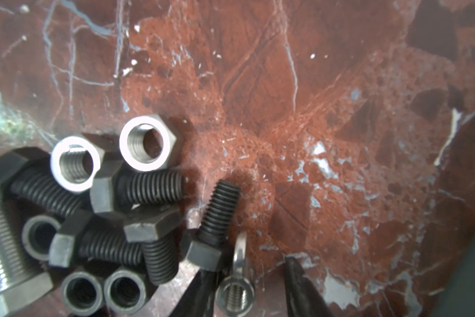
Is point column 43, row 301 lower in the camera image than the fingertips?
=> yes
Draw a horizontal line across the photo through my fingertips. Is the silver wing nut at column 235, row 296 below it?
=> yes
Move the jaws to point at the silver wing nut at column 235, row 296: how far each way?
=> left by 5 mm, down by 2 mm
